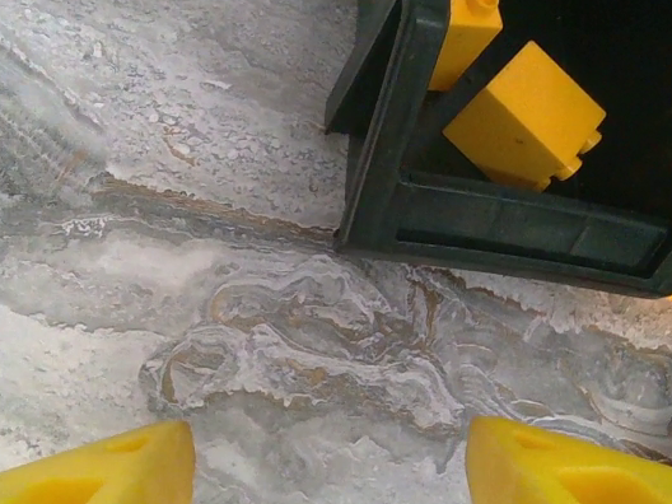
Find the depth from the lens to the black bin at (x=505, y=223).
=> About 149 millimeters
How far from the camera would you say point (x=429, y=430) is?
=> About 166 millimeters
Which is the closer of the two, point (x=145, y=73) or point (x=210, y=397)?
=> Point (x=210, y=397)
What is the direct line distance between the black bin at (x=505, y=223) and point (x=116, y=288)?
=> About 118 millimeters
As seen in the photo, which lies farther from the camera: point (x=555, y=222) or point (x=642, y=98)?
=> Point (x=642, y=98)
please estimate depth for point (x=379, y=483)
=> About 156 millimeters
